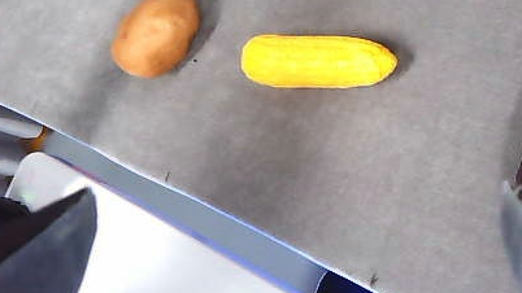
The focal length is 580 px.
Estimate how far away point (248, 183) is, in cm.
49.5
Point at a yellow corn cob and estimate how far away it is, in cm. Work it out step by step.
Position in the image: (283, 61)
Edges: (242, 61), (396, 61)
Size in pixels = 396 - 242 = 154 px
Actual size: about 12.8 cm
Depth = focal length * actual size / size in pixels = 580 * 12.8 / 154 = 48.2 cm
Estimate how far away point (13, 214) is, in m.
0.59
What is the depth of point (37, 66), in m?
0.68
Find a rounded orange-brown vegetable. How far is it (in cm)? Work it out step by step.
Position in the image: (156, 33)
Edges: (133, 9), (183, 58)
Size in pixels = sqrt((183 - 133)^2 + (58 - 9)^2) = 70 px
Actual size: about 6.4 cm
Depth = focal length * actual size / size in pixels = 580 * 6.4 / 70 = 53.0 cm
